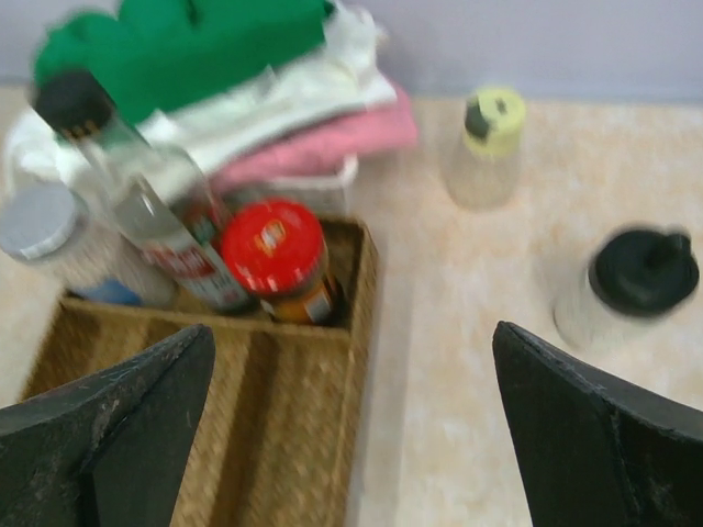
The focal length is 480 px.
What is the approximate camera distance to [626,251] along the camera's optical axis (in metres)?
0.306

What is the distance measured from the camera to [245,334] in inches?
14.52

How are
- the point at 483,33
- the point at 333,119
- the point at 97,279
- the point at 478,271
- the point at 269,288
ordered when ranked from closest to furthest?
the point at 269,288 → the point at 97,279 → the point at 333,119 → the point at 478,271 → the point at 483,33

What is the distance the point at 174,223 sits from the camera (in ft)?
0.966

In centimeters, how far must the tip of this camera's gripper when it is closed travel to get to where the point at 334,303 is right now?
23.9

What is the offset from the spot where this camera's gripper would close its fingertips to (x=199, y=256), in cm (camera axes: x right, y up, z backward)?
(-10.4, 2.6, -17.9)

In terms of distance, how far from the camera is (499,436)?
0.371 meters

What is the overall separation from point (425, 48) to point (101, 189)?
359 millimetres

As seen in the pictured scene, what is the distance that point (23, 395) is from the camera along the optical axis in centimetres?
36.6

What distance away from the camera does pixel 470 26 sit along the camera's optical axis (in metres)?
0.466

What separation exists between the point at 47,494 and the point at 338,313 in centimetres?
33.2

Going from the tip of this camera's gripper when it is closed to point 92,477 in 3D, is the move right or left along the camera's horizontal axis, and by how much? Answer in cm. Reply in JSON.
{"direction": "left", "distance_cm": 4.6}

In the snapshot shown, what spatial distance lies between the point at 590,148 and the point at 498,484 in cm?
33.5

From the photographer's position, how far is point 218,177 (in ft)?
1.224

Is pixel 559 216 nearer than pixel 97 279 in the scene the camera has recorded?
No

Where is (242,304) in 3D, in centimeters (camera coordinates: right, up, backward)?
(-9.4, -3.6, -41.3)

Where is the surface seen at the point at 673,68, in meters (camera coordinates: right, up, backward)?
(0.330, 0.199, -0.471)

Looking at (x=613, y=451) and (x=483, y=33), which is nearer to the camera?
(x=613, y=451)

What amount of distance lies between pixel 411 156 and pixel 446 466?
0.978 feet

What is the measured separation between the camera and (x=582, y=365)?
0.106 metres

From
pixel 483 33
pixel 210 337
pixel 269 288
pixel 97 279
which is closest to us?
pixel 210 337

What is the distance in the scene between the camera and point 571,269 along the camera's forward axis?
0.422 meters

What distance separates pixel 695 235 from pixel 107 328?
1.806ft

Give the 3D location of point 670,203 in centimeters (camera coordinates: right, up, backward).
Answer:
(30.3, 5.7, -43.8)

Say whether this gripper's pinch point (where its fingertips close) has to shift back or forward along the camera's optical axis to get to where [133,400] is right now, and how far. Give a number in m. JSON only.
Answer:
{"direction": "back", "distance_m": 0.052}

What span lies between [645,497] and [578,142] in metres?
0.478

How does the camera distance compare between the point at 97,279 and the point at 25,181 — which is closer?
the point at 97,279
